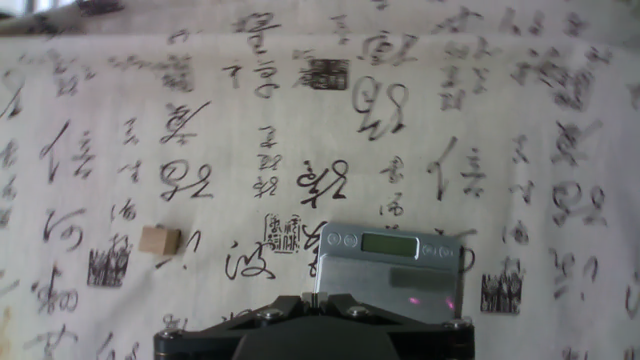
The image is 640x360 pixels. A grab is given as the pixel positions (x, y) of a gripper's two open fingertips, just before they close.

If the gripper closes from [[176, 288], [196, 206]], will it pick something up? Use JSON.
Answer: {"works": false, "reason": "slips"}

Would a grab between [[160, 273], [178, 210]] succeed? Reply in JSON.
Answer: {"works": true}

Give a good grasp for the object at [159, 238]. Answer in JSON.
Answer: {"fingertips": [[133, 233], [190, 245]]}

